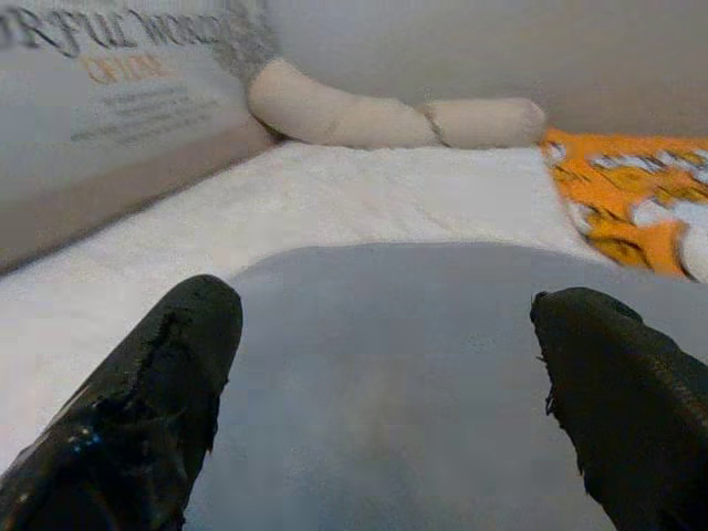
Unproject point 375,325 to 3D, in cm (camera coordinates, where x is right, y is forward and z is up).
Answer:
(1.1, 21.2, -3.0)

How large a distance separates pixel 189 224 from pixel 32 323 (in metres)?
0.29

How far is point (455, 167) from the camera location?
0.93m

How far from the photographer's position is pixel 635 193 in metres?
0.74

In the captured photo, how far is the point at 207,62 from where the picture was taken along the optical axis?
1.00m

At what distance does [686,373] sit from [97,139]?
0.81 m

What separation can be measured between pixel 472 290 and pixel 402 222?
48.1 cm

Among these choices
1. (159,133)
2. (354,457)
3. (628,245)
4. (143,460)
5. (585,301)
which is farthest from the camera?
(159,133)

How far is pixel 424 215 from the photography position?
0.73m

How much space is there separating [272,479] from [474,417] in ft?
0.27

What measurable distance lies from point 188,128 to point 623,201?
798 millimetres

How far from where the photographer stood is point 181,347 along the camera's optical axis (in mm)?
73

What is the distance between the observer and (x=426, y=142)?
43.00 inches

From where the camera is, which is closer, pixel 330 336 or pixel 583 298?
pixel 583 298

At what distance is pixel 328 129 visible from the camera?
1.14 m

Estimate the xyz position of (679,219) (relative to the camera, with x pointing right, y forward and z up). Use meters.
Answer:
(0.462, 0.627, 0.061)

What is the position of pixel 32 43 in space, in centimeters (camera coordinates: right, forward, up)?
(-44.9, 63.6, 31.0)

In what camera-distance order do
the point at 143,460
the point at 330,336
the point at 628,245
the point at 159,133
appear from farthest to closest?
1. the point at 159,133
2. the point at 628,245
3. the point at 330,336
4. the point at 143,460

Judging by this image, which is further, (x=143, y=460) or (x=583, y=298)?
(x=583, y=298)

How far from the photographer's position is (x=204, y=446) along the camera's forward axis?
0.249 ft

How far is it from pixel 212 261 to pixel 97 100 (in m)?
0.35

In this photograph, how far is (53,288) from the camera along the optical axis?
1.848 ft

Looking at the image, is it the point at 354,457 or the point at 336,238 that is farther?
the point at 336,238
